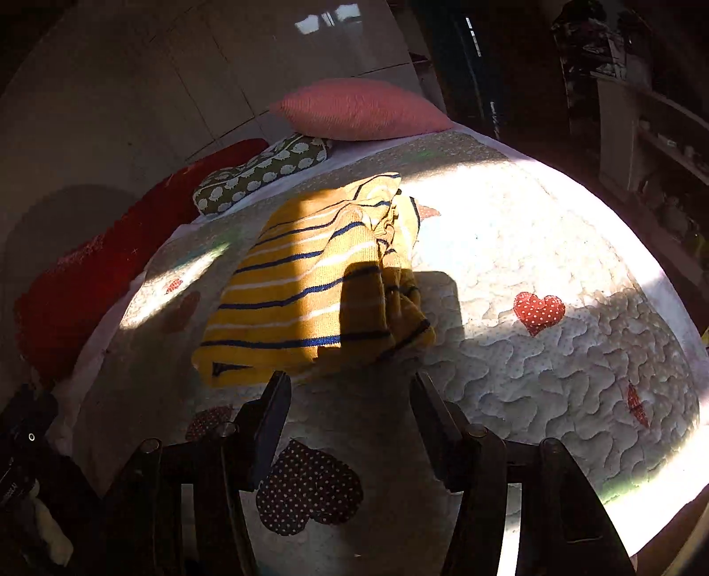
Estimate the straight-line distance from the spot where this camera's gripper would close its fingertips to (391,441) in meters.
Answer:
0.065

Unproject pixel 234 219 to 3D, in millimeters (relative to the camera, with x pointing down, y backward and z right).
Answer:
(-192, -557, -260)

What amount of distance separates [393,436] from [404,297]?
98 millimetres

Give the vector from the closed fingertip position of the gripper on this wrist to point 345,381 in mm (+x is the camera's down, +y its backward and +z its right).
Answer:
(22, -75, -5)

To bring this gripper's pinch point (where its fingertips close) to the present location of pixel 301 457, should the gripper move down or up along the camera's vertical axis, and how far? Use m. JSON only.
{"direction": "down", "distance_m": 0.070}

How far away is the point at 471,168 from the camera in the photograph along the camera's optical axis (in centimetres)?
34.9

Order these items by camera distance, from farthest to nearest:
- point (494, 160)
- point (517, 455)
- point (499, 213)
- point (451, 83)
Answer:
point (451, 83), point (494, 160), point (499, 213), point (517, 455)

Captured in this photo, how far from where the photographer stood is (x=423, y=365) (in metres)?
0.191

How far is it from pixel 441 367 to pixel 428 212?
0.202m

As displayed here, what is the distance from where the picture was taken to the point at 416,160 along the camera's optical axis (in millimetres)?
428

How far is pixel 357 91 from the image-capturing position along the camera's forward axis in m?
0.461

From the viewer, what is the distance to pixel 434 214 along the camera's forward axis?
0.302 m

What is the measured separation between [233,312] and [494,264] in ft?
0.800

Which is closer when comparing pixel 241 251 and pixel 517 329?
pixel 517 329

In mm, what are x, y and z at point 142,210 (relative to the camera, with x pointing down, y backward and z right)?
(-310, -664, -679)

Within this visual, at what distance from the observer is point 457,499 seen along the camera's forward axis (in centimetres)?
11.8

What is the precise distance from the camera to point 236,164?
0.990 metres

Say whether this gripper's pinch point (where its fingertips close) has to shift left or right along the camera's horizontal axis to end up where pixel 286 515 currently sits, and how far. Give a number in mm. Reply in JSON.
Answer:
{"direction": "left", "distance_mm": 44}

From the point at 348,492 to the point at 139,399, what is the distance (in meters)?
0.325

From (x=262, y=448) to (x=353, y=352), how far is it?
11.1cm

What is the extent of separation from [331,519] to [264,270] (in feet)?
0.701

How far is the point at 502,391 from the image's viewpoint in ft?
0.506

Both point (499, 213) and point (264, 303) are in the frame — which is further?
point (499, 213)

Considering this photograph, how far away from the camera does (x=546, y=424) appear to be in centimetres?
12.6

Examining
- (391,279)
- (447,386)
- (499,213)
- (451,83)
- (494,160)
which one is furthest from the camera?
(451,83)

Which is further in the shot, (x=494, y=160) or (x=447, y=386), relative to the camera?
(x=494, y=160)

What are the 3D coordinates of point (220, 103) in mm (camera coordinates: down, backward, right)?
(-1627, -1573, -1050)
